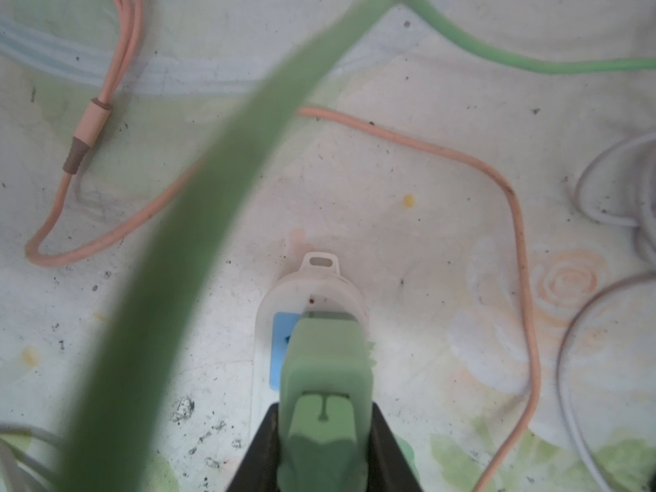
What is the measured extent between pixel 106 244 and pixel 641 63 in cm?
27.8

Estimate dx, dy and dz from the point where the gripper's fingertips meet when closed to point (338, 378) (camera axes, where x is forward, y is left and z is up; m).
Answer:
(-0.020, -0.005, 0.022)

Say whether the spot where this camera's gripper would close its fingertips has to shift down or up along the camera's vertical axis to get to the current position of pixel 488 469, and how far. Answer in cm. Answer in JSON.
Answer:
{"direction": "down", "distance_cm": 5.6}

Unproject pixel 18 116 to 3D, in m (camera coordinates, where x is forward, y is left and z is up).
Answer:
(0.158, 0.178, 0.070)

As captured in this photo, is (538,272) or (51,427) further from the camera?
(51,427)

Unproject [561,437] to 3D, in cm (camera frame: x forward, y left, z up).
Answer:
(13.9, -12.0, -9.2)

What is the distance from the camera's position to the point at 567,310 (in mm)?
137

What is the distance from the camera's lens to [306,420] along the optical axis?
0.064 meters

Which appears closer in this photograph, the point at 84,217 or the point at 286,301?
the point at 286,301

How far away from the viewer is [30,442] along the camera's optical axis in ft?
0.545

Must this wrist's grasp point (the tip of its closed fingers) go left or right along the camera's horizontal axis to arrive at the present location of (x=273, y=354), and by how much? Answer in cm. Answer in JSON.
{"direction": "left", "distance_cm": 2.1}

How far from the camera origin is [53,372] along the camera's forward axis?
16.3 centimetres

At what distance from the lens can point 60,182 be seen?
0.151 m

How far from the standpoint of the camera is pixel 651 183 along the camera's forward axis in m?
0.124

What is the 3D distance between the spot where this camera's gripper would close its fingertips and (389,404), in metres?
0.069

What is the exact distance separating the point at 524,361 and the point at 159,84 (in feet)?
0.770

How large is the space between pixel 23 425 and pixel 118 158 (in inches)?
6.75

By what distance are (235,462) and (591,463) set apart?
0.188m

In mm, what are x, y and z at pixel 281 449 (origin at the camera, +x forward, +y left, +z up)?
(66, 12, -47)

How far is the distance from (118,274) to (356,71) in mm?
167

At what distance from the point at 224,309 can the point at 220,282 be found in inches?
0.56

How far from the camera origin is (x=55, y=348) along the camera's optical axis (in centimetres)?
16.2

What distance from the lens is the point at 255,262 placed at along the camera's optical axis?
0.490 feet

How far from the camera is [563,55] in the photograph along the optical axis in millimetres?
134

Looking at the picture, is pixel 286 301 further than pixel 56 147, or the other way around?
pixel 56 147
